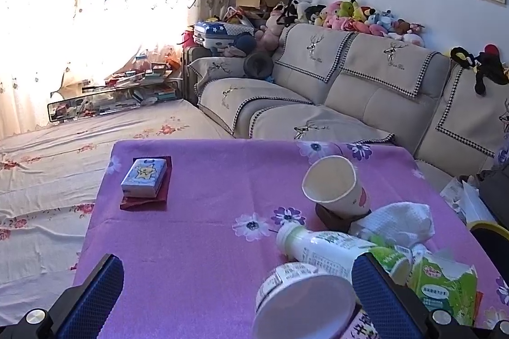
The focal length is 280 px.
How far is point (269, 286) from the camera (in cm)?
21.6
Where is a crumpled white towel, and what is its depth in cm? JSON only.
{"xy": [400, 220], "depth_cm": 30.6}
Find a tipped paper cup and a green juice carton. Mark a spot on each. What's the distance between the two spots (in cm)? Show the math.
Tipped paper cup: pixel (334, 188), depth ≈ 34.1 cm
Green juice carton: pixel (445, 285), depth ≈ 19.9 cm
Offset across the image ≈ 11.9 cm
Depth offset = 34.1 − 19.9 = 14.2 cm
Total distance = √(offset across the image² + depth offset²) = √(11.9² + 14.2²) = 18.5 cm
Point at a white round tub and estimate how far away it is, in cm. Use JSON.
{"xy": [302, 311], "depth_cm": 21.1}
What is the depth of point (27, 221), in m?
1.035
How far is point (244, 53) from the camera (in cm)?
216.0
